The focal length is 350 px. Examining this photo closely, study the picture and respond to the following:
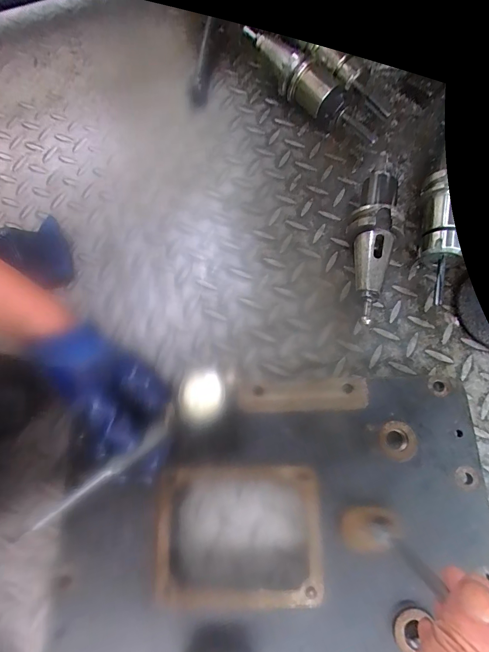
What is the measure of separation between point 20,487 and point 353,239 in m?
0.448

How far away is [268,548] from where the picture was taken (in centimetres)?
31.6

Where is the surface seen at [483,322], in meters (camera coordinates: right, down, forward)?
(0.259, -0.004, 0.376)

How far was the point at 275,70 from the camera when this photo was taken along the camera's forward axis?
0.475 metres

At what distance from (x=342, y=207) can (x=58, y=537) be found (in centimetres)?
48.1

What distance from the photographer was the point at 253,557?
12.35 inches

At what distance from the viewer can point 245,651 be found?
288 mm

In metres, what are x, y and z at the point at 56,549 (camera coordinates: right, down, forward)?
(-0.185, 0.219, 0.340)

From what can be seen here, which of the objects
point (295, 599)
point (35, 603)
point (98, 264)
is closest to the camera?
point (295, 599)

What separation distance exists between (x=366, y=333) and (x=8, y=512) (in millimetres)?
421

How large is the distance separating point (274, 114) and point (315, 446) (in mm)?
442

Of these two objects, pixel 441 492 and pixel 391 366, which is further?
pixel 391 366

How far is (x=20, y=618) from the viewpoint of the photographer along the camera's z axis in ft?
1.073

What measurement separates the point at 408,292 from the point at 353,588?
0.983 feet

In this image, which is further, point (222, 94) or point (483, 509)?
point (222, 94)

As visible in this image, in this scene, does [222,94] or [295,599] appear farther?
[222,94]

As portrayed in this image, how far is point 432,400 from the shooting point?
34.0cm

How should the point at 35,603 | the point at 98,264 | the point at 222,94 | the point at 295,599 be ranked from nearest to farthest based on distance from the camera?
the point at 295,599 → the point at 35,603 → the point at 98,264 → the point at 222,94

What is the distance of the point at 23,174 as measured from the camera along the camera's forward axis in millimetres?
496

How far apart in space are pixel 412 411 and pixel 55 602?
0.383 meters

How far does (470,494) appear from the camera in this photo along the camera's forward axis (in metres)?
0.316

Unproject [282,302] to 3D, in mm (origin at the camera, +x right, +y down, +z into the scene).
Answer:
(44, -27, 407)

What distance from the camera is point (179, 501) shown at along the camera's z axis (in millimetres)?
329
